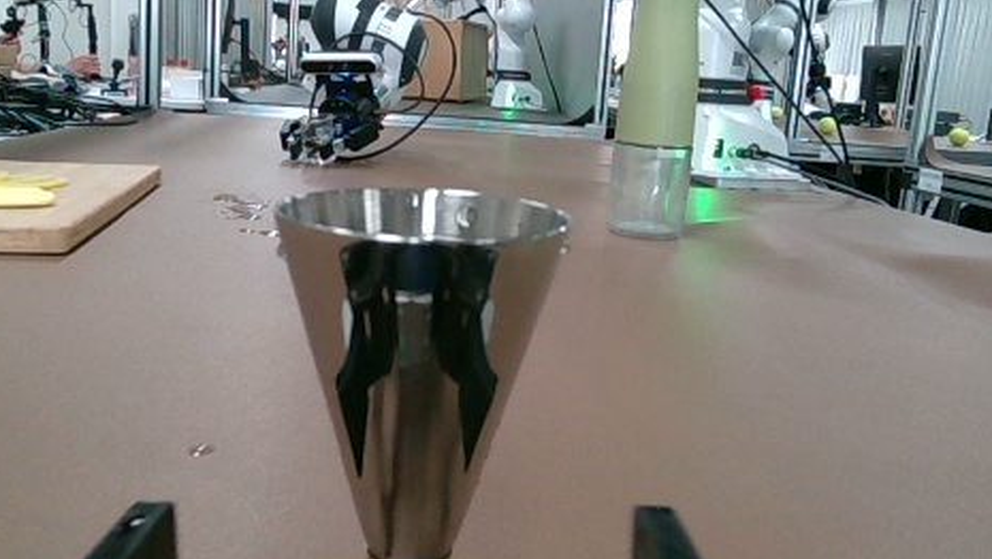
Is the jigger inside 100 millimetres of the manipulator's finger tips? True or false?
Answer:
true
